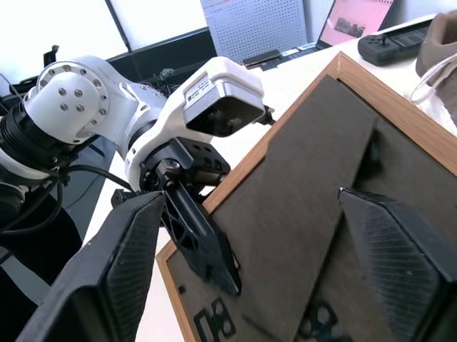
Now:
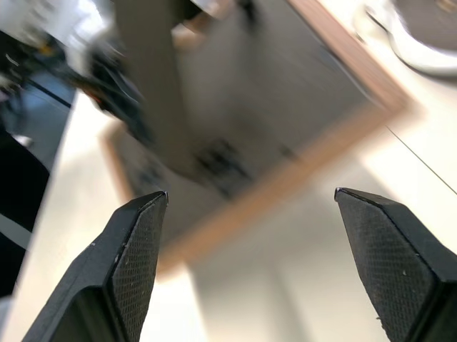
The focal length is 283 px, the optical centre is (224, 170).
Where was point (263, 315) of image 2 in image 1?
out of view
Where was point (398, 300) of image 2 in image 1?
on the gripper
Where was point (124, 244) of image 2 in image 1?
on the gripper
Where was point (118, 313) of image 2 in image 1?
on the gripper
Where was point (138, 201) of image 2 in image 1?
on the gripper
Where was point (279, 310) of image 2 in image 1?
out of view
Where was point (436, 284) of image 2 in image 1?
on the gripper
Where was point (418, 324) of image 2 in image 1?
on the gripper
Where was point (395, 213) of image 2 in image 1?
on the gripper
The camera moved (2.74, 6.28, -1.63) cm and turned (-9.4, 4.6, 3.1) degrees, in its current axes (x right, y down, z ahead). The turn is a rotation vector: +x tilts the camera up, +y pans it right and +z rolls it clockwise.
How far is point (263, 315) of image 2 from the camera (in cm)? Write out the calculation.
Same point in image 1: out of view, so can't triangulate
Estimated depth ≈ 20.5 cm
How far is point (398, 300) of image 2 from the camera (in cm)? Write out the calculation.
Same point in image 1: it moves with the camera, so can't triangulate
Estimated depth ≈ 6.7 cm
